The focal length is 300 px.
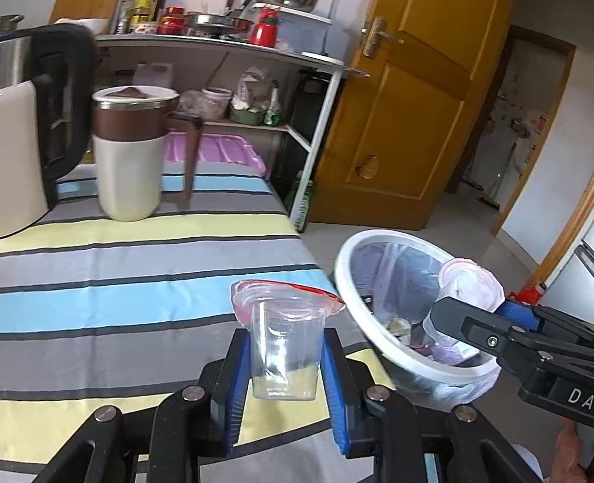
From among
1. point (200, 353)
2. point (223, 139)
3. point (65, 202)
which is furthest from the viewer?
point (223, 139)

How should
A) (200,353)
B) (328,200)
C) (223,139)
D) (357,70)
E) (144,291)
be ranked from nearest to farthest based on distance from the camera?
(200,353), (144,291), (357,70), (223,139), (328,200)

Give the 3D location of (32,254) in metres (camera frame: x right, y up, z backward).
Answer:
(-0.259, -0.007, -0.204)

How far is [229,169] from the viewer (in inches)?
17.53

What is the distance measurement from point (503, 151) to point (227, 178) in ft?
11.92

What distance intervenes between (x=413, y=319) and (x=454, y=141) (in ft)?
4.20

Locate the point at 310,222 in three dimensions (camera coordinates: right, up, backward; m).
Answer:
(0.066, 0.091, -1.389)

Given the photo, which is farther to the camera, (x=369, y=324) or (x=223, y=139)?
(x=223, y=139)

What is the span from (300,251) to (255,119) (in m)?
0.98

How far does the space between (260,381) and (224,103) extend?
118.4 centimetres

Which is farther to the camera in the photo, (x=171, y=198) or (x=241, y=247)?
(x=171, y=198)

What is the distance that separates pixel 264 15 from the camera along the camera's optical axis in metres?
0.71

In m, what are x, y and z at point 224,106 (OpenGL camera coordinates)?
(-0.288, 0.556, -1.092)

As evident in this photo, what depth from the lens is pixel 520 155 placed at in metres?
2.76

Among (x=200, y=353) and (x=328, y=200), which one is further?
(x=328, y=200)

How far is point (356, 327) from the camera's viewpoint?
254 millimetres

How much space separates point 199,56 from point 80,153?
107.5cm

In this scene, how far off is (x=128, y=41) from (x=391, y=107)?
1.04m

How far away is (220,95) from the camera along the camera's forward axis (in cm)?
105.7

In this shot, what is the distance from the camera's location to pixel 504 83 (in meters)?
2.25

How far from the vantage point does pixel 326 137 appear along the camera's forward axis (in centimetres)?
118.2

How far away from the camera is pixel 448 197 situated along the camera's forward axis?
259.7 centimetres

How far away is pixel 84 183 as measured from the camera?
12.63 inches
